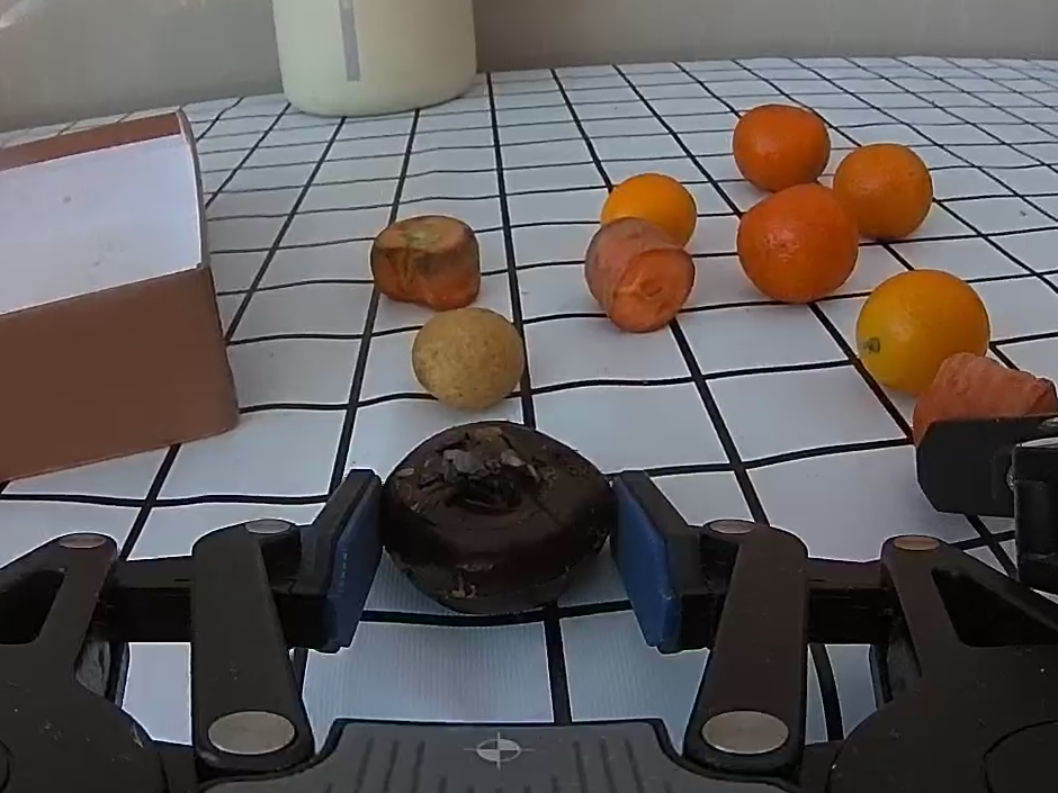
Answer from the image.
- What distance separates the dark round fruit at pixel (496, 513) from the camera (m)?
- I'd say 0.138 meters.
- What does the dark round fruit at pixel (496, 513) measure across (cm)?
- roughly 3.5 centimeters
